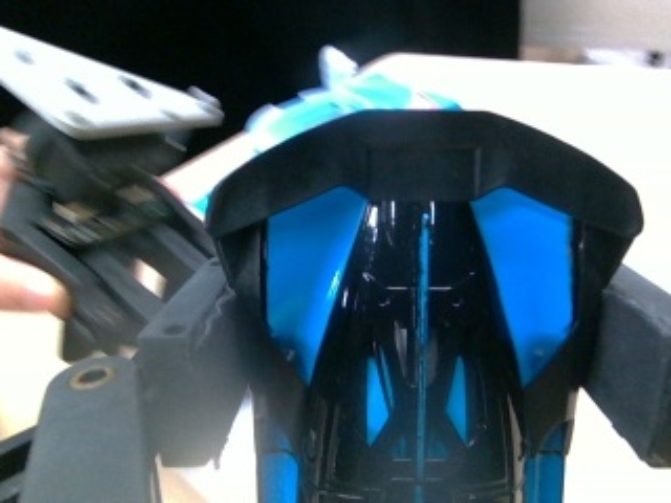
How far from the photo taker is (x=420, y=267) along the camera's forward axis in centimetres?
7.5

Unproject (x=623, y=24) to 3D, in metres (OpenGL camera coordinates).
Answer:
(1.132, 0.894, -1.701)

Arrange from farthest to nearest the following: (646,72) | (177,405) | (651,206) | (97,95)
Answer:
(646,72) → (651,206) → (97,95) → (177,405)

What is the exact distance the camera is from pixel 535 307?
74mm

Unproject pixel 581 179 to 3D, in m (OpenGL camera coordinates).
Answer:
(0.038, 0.011, -0.067)

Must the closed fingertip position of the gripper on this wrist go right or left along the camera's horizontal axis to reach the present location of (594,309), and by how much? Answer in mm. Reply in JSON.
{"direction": "right", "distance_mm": 28}

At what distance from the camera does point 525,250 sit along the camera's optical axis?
72mm

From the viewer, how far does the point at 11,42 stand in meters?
0.168

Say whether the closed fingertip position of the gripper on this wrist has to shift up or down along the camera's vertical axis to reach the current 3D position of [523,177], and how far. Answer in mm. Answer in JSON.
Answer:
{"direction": "up", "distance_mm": 18}

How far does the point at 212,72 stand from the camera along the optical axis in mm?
858

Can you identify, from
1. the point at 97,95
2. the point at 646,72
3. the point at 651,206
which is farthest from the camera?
the point at 646,72

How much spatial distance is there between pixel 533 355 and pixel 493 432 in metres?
0.015

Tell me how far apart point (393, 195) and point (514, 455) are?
4.9 cm

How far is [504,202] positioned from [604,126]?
0.358 metres

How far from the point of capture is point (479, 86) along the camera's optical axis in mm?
494

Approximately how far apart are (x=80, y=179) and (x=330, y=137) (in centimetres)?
15.6

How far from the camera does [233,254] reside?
2.95 inches

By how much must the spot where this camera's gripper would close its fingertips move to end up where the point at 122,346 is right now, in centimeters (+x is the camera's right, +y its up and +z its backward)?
(-9.5, -2.9, -6.3)

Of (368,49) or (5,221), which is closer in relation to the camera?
(5,221)

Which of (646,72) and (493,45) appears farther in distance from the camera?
(493,45)

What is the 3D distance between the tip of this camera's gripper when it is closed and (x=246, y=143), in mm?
508

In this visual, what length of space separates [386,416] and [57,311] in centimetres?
15.2

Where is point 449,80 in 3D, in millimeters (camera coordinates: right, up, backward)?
(137, 204, -534)

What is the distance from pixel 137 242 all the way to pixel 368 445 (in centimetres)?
16.4

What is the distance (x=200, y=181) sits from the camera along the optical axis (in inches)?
20.89

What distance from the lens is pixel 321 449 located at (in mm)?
79

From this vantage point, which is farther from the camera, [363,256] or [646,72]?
[646,72]
